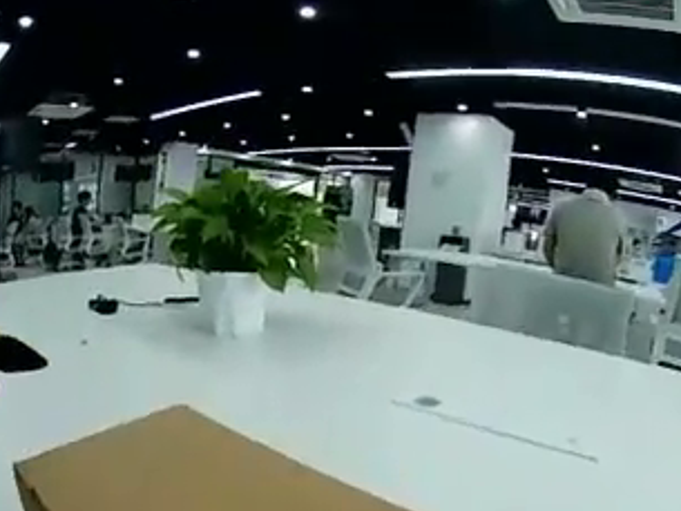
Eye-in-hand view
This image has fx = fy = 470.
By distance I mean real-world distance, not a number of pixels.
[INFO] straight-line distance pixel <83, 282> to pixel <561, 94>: 5.00m
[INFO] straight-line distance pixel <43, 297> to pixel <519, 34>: 3.73m
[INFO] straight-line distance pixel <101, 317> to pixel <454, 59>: 4.07m
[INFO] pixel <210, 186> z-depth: 0.88m
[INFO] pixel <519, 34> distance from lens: 3.41m
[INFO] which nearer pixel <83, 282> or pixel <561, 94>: pixel <83, 282>
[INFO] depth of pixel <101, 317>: 0.99m
